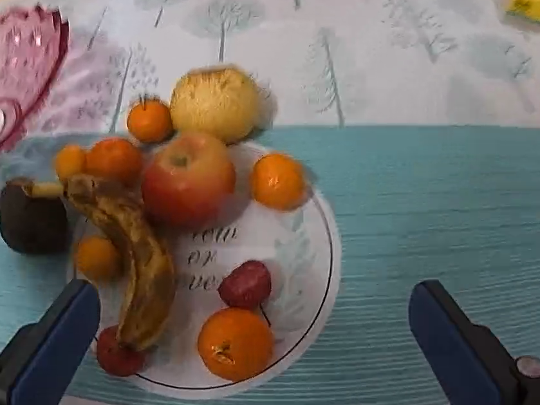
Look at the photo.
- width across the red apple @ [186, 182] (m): 0.058
